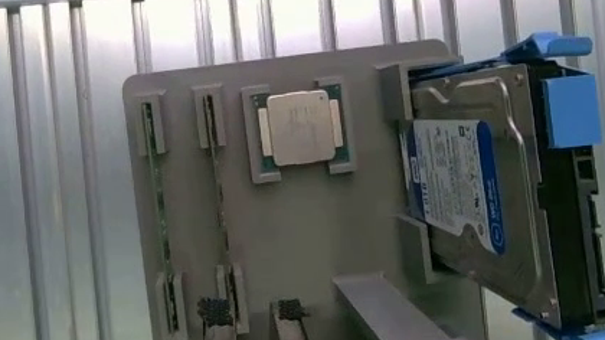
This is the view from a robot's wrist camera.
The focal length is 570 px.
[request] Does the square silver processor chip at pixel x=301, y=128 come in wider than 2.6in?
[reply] nope
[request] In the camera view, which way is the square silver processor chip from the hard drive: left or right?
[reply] left
